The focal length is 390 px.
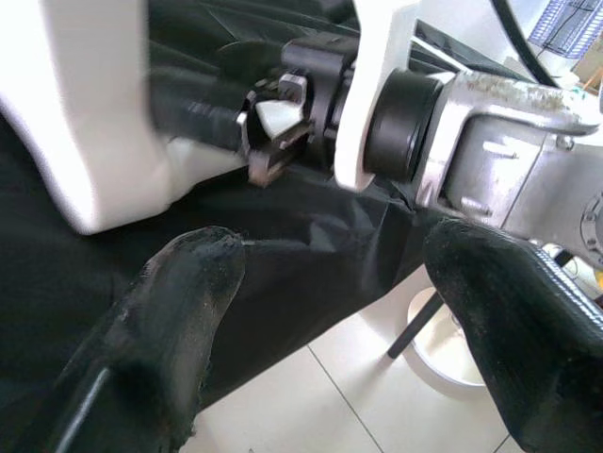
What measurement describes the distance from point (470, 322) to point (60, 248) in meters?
0.146

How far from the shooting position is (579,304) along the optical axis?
0.062 meters

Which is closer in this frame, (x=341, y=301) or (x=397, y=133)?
(x=397, y=133)

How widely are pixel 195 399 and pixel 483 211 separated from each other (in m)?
0.112

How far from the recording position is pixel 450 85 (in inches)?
5.00

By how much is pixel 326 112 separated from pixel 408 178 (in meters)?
0.038

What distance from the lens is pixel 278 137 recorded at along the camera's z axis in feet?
0.444

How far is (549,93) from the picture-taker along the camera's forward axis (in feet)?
0.403

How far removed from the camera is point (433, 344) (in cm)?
99.7

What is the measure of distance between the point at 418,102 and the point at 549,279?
8.1cm

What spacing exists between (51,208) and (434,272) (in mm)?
152

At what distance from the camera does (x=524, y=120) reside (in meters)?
0.121

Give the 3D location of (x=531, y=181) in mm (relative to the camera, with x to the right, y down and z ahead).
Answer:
(76, -13, 126)

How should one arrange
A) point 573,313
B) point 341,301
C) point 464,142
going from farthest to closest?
point 341,301
point 464,142
point 573,313

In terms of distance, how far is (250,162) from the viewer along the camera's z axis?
13.5 cm

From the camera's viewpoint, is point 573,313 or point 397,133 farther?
point 397,133

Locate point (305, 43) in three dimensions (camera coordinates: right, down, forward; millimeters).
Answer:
(1, -64, 138)

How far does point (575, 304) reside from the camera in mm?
62

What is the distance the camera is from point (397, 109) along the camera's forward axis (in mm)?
131

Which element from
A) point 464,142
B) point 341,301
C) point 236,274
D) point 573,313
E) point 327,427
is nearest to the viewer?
point 573,313

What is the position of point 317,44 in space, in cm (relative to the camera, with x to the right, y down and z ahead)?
(0.5, -6.3, 13.7)

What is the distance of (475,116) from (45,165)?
0.558 feet

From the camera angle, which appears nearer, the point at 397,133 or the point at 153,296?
the point at 153,296
